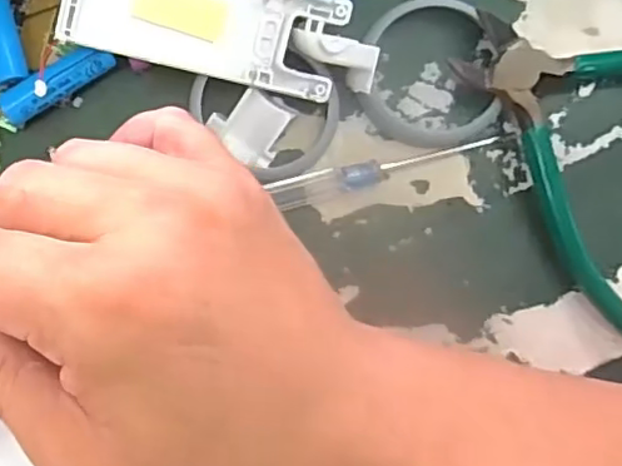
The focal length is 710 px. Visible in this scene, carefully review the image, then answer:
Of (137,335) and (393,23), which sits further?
(393,23)

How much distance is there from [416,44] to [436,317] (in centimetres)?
10.7

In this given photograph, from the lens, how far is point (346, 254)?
288mm

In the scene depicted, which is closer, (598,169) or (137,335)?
(137,335)

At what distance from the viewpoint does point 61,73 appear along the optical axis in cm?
25.8

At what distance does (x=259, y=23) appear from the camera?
27.1 cm

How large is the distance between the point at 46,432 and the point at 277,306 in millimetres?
67

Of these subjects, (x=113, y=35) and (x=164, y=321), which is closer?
(x=164, y=321)

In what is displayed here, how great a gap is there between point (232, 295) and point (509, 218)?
155 mm

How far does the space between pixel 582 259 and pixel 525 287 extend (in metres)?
0.02

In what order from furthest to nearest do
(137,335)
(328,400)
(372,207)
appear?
(372,207) → (328,400) → (137,335)

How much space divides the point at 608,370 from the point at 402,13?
15.2 cm

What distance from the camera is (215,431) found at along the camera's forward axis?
0.560 ft

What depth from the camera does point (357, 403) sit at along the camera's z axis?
192 mm

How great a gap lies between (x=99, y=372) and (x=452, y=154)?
179 mm

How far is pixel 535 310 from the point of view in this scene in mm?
293

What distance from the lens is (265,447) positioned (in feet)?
0.58

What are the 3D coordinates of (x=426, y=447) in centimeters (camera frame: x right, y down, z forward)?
(2.8, 5.4, 19.8)

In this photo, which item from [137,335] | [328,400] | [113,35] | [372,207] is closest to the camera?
[137,335]

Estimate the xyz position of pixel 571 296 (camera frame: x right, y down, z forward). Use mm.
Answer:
(93, 22, 294)

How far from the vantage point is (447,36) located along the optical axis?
294mm

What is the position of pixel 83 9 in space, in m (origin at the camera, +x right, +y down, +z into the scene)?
(-0.083, -0.082, 0.247)

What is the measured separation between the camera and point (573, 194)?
298 mm
